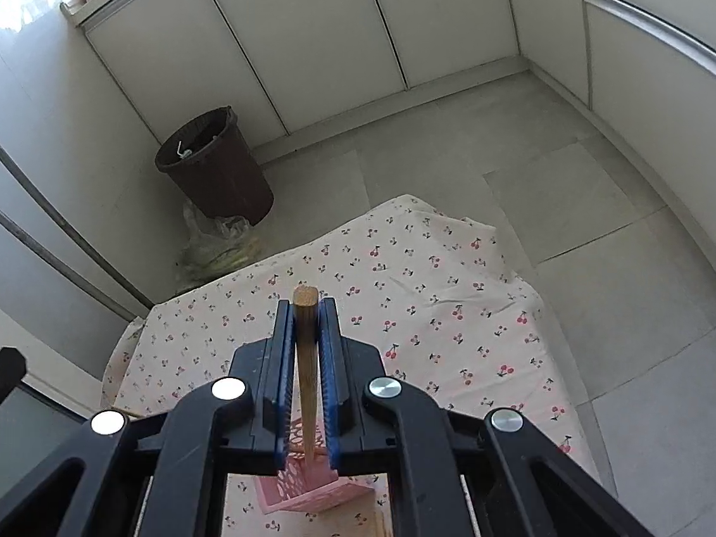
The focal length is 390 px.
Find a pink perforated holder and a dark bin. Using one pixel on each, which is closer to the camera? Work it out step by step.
Pink perforated holder: pixel (318, 489), depth: about 24.5 cm
Dark bin: pixel (223, 180), depth: about 99.0 cm
Depths: 24.5 < 99.0
Closer: pink perforated holder
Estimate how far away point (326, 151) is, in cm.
123.5
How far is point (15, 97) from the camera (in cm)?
65.6
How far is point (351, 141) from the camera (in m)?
1.212
